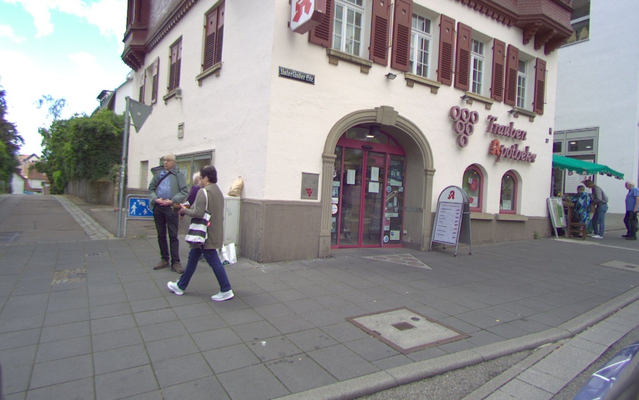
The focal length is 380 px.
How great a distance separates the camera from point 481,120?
964cm

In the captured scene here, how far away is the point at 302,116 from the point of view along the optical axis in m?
6.82

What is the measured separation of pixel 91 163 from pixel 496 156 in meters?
16.5

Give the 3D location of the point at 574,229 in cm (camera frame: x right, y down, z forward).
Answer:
(764, 84, 1163)

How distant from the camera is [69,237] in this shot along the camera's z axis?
8217 mm

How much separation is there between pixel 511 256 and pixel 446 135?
2941mm

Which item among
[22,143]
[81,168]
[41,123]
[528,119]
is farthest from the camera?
[41,123]

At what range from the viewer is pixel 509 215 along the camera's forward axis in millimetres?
10178

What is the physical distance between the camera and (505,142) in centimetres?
1019

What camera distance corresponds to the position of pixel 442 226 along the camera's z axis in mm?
8485

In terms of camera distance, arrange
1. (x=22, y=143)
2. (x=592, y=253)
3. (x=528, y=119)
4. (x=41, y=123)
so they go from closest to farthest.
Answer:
1. (x=592, y=253)
2. (x=528, y=119)
3. (x=22, y=143)
4. (x=41, y=123)

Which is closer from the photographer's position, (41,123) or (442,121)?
(442,121)

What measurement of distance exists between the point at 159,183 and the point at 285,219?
7.12 ft

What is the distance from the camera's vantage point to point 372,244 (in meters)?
8.54

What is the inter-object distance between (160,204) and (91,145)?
1358 cm

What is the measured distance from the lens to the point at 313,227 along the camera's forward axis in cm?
697

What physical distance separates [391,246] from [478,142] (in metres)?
3.51

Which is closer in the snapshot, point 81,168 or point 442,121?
point 442,121

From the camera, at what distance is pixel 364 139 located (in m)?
10.3

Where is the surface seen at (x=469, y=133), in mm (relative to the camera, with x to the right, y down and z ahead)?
(3715, -1583, 9436)

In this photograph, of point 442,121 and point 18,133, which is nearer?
point 442,121

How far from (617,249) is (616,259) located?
167 cm

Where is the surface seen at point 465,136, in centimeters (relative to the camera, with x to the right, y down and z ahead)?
(353, -149, 924)
